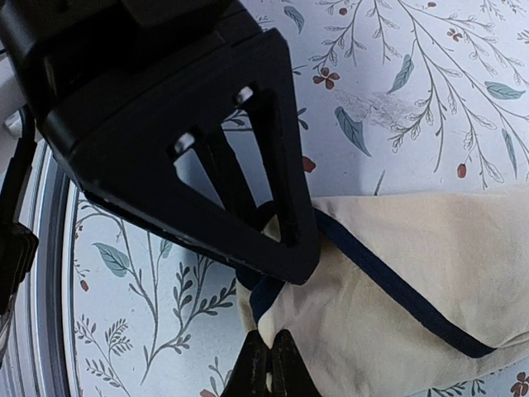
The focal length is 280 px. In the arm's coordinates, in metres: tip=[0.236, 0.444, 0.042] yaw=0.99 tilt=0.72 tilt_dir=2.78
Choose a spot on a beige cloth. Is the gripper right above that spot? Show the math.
Beige cloth: at (458, 247)
Spot straight below the gripper: (278, 328)
Gap right in the image ≈ 0.088 m
Gap up in the image ≈ 0.029 m
Image right, in the arm's axes = (cos(yaw), sin(yaw)) = (cos(0.99), sin(0.99)) = (0.549, 0.836)
Image up, in the arm's axes = (-sin(yaw), cos(yaw)) = (-0.836, 0.549)
Move = gap right × image right + gap up × image up = 0.088 × (0.549, 0.836) + 0.029 × (-0.836, 0.549) = (0.024, 0.089) m
New position = tip + move = (0.236, 0.444) + (0.024, 0.089) = (0.260, 0.533) m
Distance to move = √(0.024² + 0.089²) = 0.092 m
Lined up (within 0.02 m)? 0.092 ≥ 0.02, so no
